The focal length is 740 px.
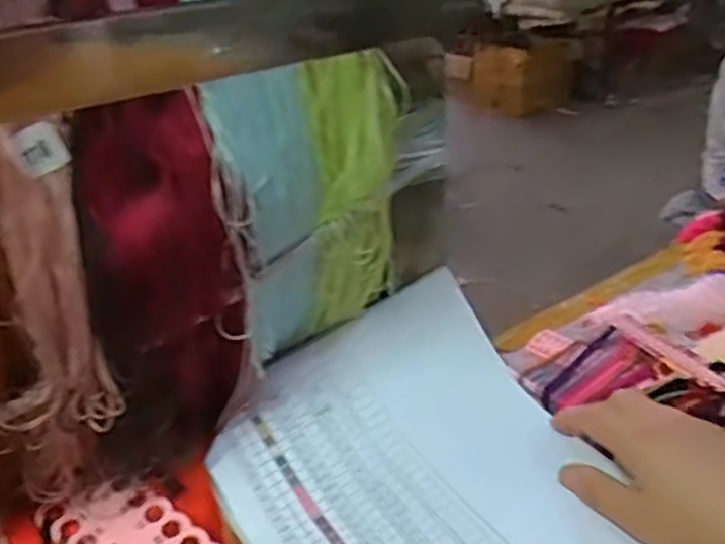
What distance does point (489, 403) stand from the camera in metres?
0.51

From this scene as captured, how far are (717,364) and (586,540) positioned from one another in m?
0.95

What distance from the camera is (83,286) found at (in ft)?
1.18

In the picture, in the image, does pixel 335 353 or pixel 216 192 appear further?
pixel 335 353

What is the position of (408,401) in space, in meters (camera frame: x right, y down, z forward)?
(0.031, 0.088, 0.501)

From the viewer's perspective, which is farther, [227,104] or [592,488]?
[592,488]

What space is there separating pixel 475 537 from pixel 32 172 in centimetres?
30.7

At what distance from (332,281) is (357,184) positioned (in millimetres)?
70

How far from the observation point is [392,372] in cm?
51.0

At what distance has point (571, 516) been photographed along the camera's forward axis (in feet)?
1.44

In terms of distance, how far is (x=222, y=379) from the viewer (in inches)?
17.12

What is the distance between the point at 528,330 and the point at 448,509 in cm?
124.7

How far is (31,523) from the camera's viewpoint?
41.9cm

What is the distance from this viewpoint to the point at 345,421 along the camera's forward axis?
0.49 meters

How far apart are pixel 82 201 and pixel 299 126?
12.8 centimetres

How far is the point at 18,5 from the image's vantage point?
12.75 inches

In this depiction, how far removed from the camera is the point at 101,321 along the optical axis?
365 millimetres

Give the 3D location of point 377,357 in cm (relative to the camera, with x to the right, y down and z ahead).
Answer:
(1.0, 5.9, 51.2)

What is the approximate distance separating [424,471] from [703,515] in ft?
0.51

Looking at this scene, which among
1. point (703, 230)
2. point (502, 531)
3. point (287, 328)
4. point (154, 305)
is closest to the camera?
point (154, 305)

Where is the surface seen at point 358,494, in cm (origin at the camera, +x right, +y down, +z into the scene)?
(-0.3, 13.8, 45.5)

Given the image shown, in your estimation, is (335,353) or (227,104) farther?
(335,353)

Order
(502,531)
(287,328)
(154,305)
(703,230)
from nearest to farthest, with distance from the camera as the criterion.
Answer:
1. (154,305)
2. (502,531)
3. (287,328)
4. (703,230)
